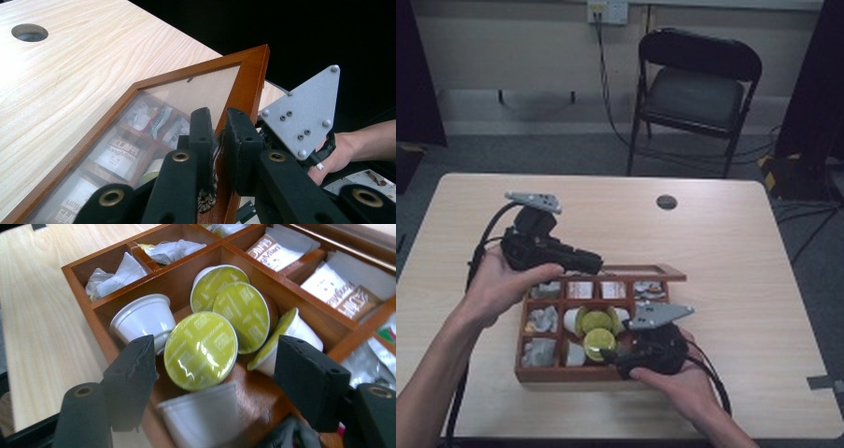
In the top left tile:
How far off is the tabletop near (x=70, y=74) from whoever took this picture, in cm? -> 33.4 cm
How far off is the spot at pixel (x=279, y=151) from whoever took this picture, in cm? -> 7.5 cm
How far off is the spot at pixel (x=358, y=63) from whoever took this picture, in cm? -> 61.7 cm
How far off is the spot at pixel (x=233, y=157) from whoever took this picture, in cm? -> 8.5 cm
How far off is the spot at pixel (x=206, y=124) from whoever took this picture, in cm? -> 9.4 cm
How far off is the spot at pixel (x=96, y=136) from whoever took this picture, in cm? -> 24.8 cm
